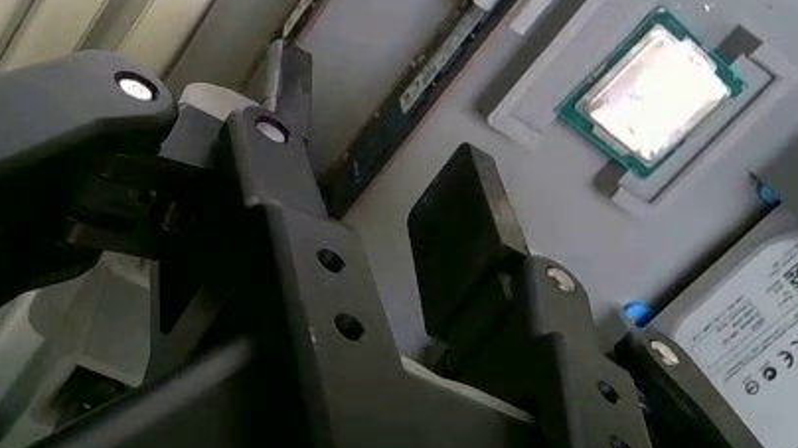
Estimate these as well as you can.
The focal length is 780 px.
the processor chip at column 658, row 87 width estimate: 3.6 centimetres
range to the processor chip at column 658, row 87: 20.4 centimetres
